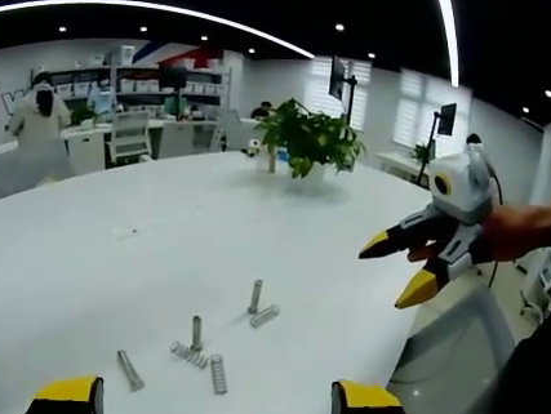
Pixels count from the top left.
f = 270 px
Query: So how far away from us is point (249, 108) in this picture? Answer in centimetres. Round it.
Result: 729 cm
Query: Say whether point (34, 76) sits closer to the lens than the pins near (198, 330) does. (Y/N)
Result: N
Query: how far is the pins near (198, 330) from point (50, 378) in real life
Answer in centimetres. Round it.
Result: 21 cm
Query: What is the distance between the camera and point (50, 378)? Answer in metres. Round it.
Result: 0.19 m
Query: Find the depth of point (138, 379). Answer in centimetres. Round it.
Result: 24 cm
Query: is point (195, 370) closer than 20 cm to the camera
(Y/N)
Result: N
